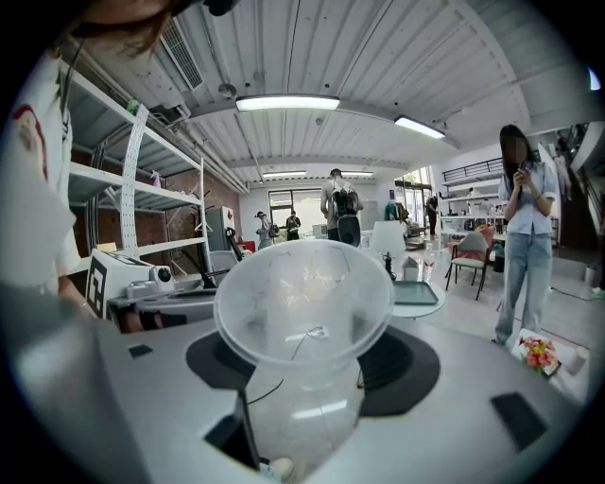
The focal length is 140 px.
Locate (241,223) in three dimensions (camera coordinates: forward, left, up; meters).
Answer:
(5.202, 2.545, 0.657)

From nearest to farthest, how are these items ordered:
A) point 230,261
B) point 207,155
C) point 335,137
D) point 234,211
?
point 230,261 < point 207,155 < point 335,137 < point 234,211

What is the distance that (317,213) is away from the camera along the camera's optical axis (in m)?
5.43

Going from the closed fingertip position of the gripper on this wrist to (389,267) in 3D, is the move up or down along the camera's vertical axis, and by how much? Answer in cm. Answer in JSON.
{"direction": "down", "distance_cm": 11.6}

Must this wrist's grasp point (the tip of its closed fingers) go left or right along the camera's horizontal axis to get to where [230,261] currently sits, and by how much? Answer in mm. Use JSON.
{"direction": "left", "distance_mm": 915}

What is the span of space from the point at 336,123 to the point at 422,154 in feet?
9.74

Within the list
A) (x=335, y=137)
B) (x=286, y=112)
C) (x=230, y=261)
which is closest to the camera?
(x=230, y=261)

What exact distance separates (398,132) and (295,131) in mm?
2206

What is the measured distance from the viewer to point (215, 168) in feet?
8.92

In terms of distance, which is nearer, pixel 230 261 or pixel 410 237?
pixel 230 261

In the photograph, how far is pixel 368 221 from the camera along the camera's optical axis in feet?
17.56

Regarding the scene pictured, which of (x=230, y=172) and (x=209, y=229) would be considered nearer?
(x=209, y=229)

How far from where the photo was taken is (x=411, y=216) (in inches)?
246.10

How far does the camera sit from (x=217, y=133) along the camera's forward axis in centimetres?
201.2

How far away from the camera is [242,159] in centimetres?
319.8

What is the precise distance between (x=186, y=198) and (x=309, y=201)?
4.57 meters

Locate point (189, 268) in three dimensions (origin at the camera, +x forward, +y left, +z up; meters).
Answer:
(1.870, 1.876, -0.453)

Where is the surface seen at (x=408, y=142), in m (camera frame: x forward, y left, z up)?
(2.628, -2.478, 2.404)

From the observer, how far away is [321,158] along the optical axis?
3544 millimetres

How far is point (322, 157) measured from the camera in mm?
3543

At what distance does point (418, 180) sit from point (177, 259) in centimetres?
974.2

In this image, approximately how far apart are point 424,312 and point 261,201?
18.384 feet

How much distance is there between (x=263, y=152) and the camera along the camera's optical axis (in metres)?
3.06

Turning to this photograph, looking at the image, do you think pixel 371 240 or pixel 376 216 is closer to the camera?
pixel 371 240

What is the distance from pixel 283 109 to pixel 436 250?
5067mm

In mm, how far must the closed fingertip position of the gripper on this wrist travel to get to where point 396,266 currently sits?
3507

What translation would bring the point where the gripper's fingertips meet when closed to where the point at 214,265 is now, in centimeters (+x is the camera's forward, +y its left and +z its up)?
(151.7, 118.7, -26.3)
